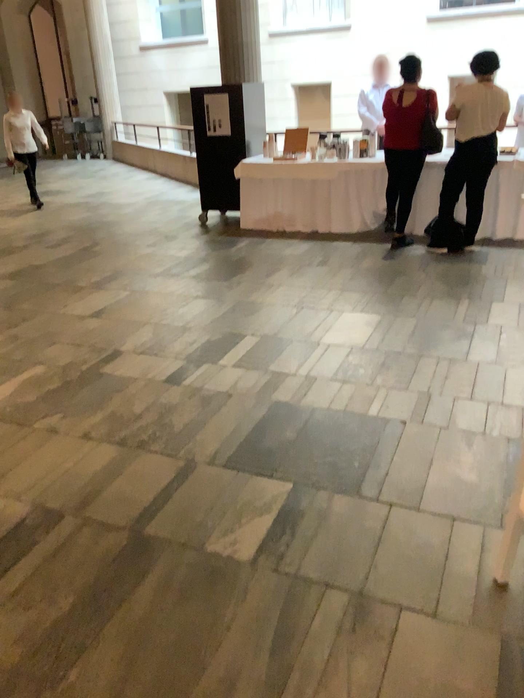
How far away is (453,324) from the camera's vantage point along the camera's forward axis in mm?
3779

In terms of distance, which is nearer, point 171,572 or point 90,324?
point 171,572

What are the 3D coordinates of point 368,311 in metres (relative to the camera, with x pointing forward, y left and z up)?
(4.09, -0.74, 0.25)

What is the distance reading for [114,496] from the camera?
2.32 meters

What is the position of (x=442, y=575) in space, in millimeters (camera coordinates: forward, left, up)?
(1865, -575, -734)

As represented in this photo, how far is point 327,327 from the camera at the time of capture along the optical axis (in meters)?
3.85

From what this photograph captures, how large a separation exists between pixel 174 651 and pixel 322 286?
11.1ft

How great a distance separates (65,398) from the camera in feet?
10.2

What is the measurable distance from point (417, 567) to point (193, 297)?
121 inches

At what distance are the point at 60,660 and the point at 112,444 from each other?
111 centimetres

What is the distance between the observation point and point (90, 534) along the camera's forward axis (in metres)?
2.13

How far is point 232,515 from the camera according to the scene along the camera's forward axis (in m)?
2.18

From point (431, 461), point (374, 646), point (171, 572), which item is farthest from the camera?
point (431, 461)

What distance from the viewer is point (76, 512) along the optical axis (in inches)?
88.3

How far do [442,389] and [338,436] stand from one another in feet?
2.28

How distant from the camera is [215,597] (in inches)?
72.2

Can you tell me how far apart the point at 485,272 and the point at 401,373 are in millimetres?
2088

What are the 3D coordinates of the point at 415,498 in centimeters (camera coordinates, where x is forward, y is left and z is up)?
(221, -58, -58)

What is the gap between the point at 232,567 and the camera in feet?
6.38

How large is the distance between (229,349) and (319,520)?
1.66 meters

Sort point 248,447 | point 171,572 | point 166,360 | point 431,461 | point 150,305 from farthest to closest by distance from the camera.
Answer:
point 150,305
point 166,360
point 248,447
point 431,461
point 171,572

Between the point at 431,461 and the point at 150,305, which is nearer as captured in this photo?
the point at 431,461

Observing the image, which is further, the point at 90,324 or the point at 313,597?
the point at 90,324
